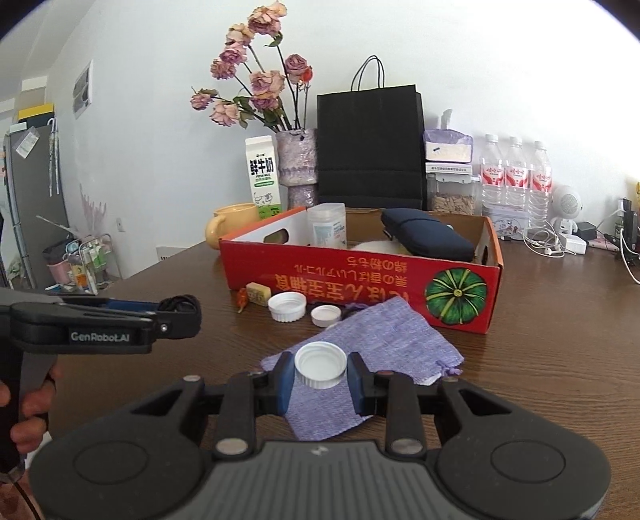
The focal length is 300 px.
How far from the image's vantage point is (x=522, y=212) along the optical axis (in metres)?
0.508

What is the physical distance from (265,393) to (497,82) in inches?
31.64

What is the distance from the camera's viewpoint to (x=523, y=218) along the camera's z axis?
509 mm

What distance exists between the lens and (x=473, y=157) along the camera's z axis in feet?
1.975

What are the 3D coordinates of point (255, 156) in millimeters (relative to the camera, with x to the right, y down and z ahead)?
(-166, -336, 687)

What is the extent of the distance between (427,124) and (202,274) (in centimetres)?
62.4

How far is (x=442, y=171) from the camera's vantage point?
0.533 m

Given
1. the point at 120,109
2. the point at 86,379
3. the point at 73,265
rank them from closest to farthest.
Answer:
the point at 86,379
the point at 120,109
the point at 73,265

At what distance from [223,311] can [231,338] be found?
0.062m

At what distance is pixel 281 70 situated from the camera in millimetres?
708

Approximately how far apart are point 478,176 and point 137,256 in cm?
165.4

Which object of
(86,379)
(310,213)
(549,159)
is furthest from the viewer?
(549,159)

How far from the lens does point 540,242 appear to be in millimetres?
494

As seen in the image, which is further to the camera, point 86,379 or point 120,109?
point 120,109

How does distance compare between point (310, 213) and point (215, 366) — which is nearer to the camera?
point (215, 366)

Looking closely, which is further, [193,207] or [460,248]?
[193,207]

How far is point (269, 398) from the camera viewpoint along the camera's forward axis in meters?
0.089

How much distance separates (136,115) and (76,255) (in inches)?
39.11

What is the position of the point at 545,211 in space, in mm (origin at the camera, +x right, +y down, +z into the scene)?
(534, -184, 542)

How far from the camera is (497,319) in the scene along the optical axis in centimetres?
28.0

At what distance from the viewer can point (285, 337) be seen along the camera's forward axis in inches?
11.30

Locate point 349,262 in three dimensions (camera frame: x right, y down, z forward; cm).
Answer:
(2.8, -2.6, 29.2)

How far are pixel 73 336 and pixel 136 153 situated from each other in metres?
1.457
